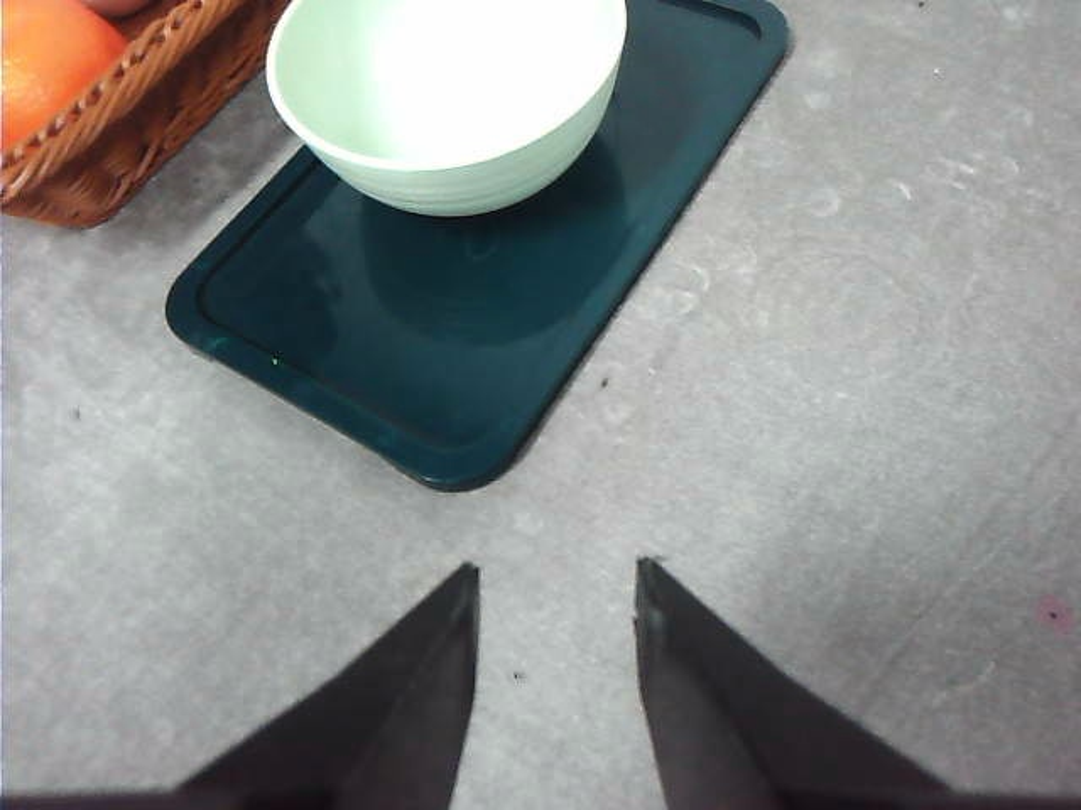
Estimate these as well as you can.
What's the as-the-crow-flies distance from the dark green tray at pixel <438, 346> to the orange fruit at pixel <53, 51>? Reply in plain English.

The dark green tray at pixel <438, 346> and the orange fruit at pixel <53, 51> sit about 19.4 centimetres from each other.

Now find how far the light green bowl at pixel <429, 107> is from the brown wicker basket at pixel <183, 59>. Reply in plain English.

The direct distance between the brown wicker basket at pixel <183, 59> and the light green bowl at pixel <429, 107> works out to 9.7 centimetres.

